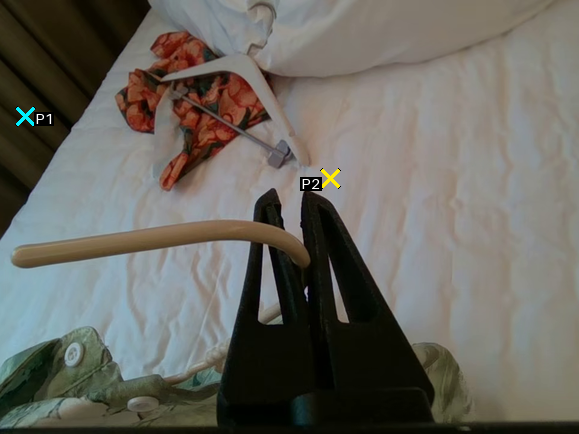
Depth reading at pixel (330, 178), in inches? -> About 25.3in from the camera.
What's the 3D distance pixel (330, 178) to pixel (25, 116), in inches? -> I'd say 53.1in.
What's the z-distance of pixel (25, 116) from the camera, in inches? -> Somewhere near 55.4in.
